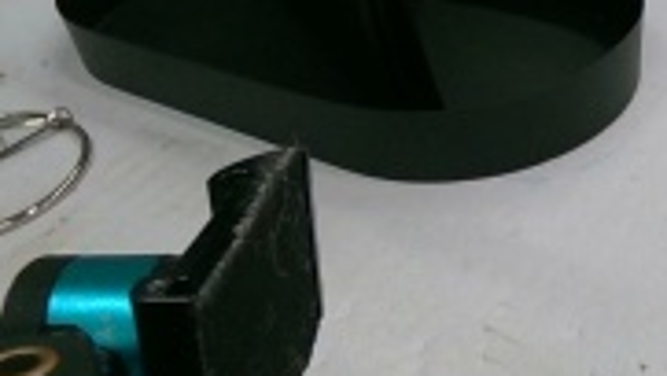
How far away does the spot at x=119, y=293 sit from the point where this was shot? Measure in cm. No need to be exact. 9
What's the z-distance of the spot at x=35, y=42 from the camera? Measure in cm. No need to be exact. 46
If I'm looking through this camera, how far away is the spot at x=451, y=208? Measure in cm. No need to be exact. 27
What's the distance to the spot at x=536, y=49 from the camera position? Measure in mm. 349
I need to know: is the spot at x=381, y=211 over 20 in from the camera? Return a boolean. False
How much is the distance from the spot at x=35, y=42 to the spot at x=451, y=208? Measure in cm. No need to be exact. 28
